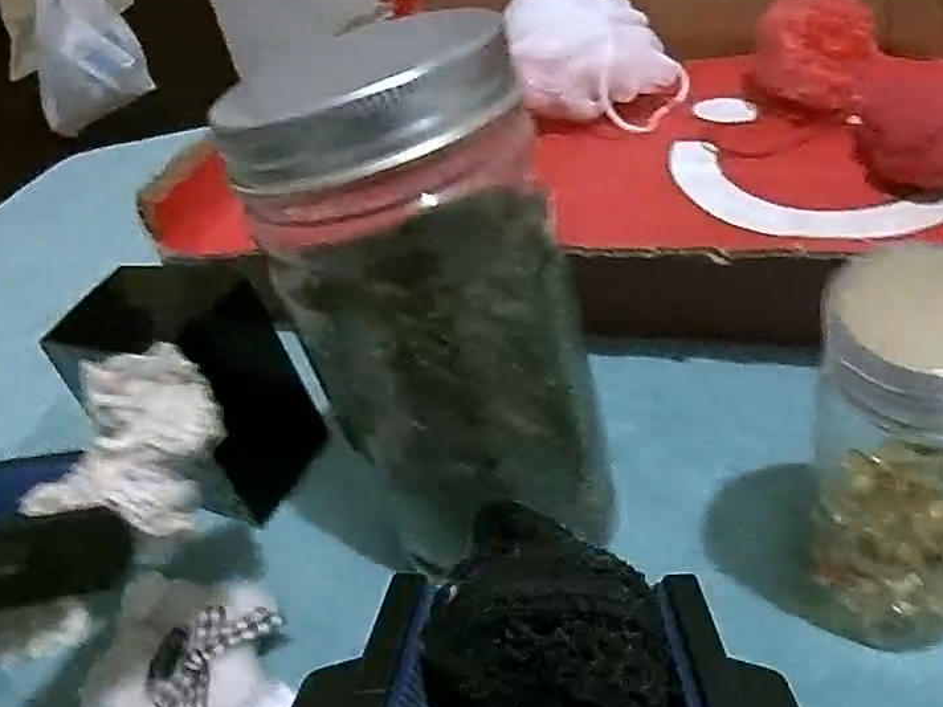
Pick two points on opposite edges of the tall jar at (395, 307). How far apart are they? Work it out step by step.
Real span: about 5.4 cm
Endpoints: (297, 336), (565, 259)
Span in pixels = sqrt((565 - 297)^2 + (336 - 259)^2) = 279 px
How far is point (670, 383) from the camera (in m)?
0.243
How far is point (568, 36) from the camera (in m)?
0.358
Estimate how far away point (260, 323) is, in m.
0.224
